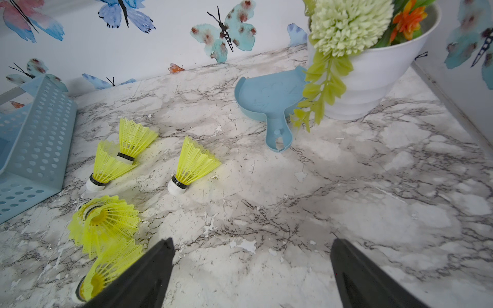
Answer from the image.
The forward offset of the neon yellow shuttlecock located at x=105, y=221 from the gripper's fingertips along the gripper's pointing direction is 4.1 inches.
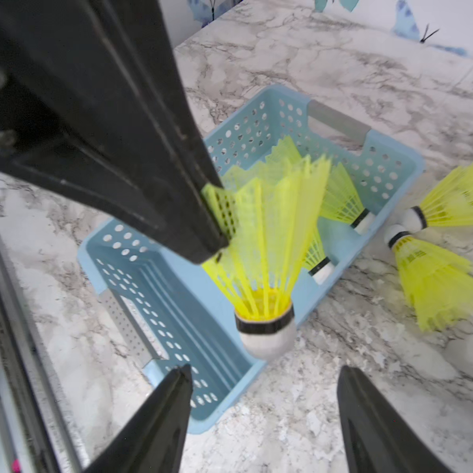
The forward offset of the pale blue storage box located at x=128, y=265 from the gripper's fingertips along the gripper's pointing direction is 8.1 inches.
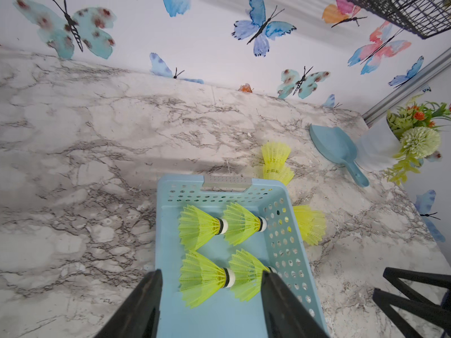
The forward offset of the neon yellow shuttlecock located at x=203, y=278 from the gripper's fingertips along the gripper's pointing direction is 4.1 inches.
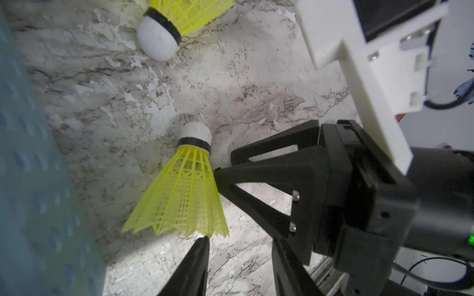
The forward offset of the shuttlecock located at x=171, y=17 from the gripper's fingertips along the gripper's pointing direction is 3.1 inches.
